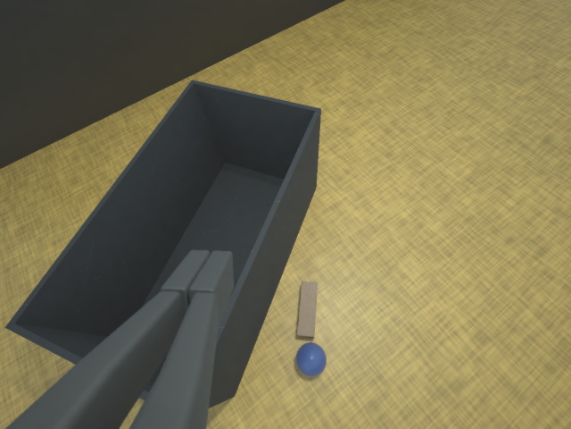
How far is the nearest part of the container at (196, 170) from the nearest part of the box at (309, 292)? 0.04 m
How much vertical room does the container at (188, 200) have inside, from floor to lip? 0.19 m
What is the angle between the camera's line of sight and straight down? 28°
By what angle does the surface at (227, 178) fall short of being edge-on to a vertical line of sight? 90°
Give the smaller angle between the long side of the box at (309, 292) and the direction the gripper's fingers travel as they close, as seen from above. 86°
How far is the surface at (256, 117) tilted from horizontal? 90°
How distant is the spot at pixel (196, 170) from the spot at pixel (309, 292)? 0.28 m
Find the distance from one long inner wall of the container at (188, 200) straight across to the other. 0.19 m
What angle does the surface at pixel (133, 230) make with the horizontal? 90°
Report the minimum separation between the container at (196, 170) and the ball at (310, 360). 0.06 m
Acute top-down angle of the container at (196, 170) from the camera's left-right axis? 69°
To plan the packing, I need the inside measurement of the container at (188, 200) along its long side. 0.35 m
